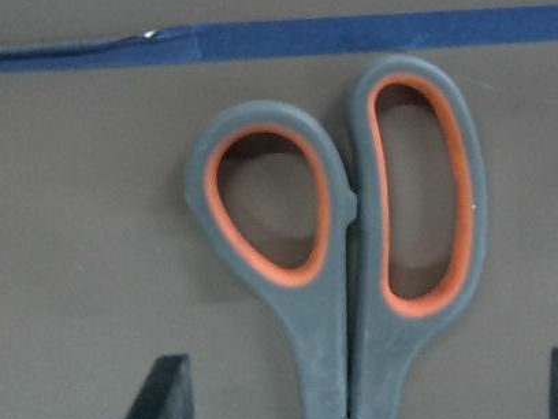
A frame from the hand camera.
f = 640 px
Compared to the handle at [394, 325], is the scissors down or up on screen? -> down
Which way, right or left, should the handle be shifted to be centred horizontally in the image? -> left
